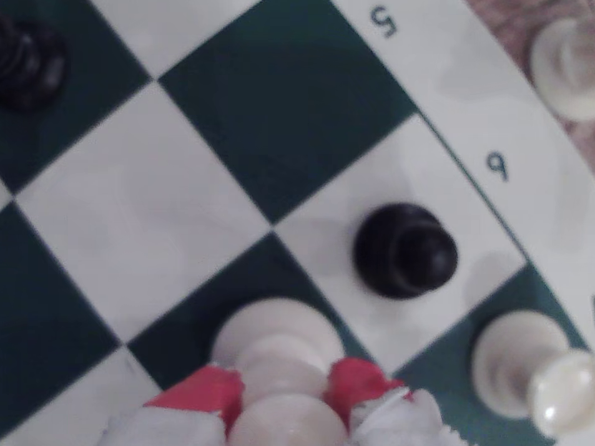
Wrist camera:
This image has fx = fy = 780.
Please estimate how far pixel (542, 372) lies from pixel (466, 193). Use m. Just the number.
0.043
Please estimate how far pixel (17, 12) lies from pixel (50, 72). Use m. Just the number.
0.019
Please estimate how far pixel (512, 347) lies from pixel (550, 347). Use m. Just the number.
0.008
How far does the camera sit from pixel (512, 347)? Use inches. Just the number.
5.4
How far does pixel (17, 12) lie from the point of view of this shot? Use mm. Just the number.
144
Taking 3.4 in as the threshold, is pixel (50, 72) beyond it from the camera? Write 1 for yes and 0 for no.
1
